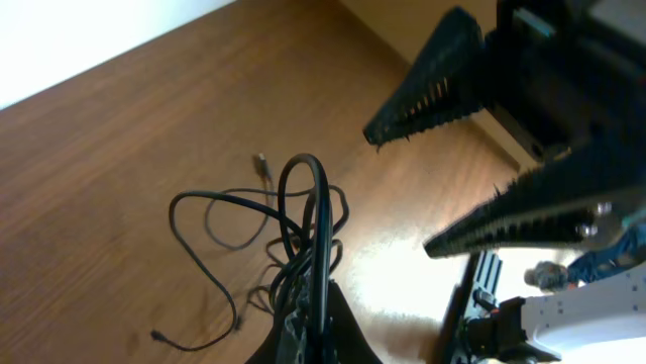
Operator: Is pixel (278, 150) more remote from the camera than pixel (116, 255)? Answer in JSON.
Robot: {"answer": true}
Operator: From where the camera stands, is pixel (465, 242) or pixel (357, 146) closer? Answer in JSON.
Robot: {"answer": "pixel (465, 242)"}
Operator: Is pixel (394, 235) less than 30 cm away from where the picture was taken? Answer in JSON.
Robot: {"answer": false}
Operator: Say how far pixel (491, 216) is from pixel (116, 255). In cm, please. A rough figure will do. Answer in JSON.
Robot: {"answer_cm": 45}
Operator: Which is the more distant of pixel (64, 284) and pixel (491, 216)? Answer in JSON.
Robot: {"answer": "pixel (64, 284)"}
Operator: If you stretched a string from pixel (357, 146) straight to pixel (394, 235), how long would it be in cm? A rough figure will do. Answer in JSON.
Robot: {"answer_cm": 19}
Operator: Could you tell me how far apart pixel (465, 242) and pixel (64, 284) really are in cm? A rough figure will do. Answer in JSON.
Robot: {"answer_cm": 45}
